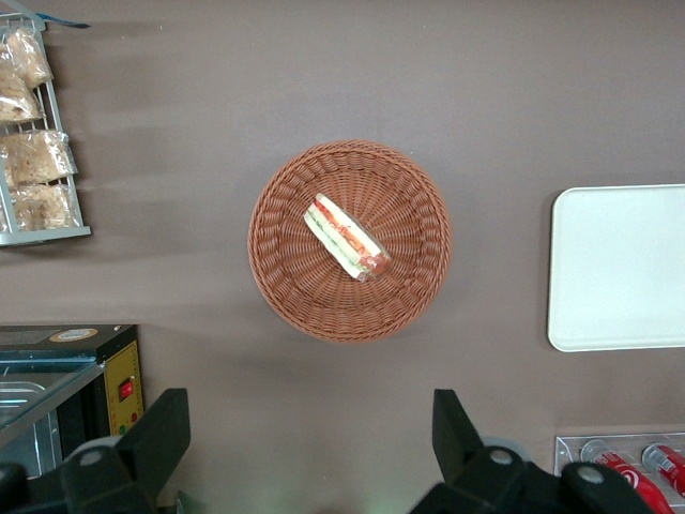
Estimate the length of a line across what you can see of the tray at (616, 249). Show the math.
True size ≈ 25.2 cm
Edge pixels: (616, 186), (616, 348)
Size in the image = 348 − 186 = 162 px
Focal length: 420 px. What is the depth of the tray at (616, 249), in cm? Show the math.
Distance from the camera = focal length × true size / size in the image = 420 × 25.2 / 162 = 65.3 cm
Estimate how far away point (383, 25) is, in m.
0.576
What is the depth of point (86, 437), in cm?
56.6
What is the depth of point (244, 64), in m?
0.580
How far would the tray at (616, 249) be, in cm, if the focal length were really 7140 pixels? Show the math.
Distance from the camera = focal length × true size / size in the image = 7140 × 25.2 / 162 = 1110.7 cm
